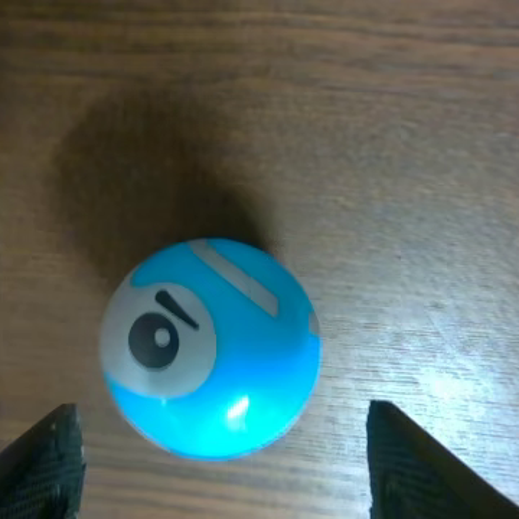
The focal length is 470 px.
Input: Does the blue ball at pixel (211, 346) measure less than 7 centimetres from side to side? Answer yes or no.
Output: Yes
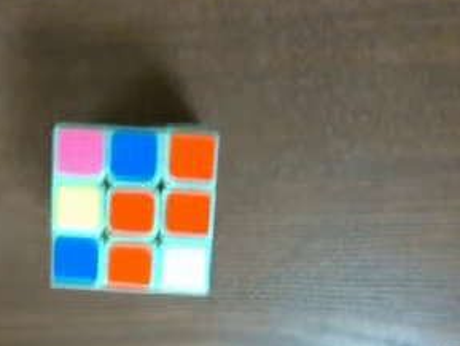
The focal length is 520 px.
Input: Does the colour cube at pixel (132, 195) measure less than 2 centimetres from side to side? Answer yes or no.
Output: No
